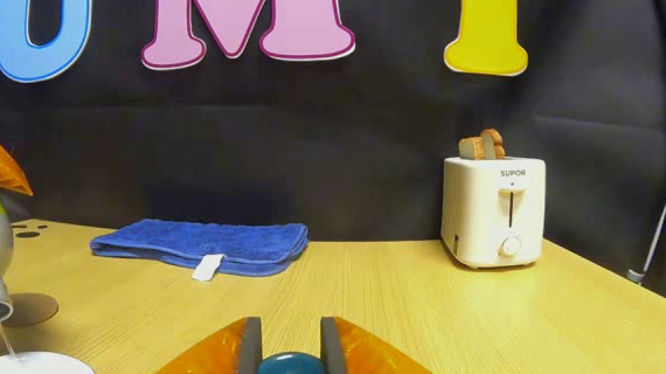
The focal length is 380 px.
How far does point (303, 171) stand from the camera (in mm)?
656

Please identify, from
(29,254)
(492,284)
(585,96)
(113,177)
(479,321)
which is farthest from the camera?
(113,177)

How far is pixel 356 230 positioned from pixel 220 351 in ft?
1.930

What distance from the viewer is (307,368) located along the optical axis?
11.0 centimetres

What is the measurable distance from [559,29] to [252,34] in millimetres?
551

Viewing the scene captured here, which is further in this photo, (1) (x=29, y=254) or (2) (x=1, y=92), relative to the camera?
(2) (x=1, y=92)

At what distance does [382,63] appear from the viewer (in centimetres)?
58.8

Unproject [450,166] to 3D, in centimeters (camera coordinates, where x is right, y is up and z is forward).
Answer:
(19.7, 3.6, 60.3)

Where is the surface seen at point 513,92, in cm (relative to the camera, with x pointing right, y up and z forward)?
(33.0, 18.3, 59.9)

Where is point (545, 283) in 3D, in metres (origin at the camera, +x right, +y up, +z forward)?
(0.273, -0.143, 0.410)

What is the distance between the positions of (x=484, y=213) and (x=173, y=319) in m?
0.401

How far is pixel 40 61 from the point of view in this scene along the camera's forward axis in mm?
541

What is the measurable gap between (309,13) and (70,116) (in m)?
0.517

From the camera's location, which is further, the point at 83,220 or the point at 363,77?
the point at 83,220

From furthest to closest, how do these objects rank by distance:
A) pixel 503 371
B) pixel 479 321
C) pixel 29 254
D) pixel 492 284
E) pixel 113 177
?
pixel 113 177 > pixel 29 254 > pixel 492 284 > pixel 479 321 > pixel 503 371

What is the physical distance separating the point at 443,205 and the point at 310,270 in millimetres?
287

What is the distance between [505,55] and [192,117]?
0.567 meters

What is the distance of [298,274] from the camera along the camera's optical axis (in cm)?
52.3

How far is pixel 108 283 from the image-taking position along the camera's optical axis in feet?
1.395

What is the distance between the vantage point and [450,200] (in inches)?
23.33

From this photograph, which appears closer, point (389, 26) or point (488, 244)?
point (488, 244)

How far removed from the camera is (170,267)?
0.533 metres

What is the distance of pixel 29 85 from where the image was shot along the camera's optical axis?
1.844 feet
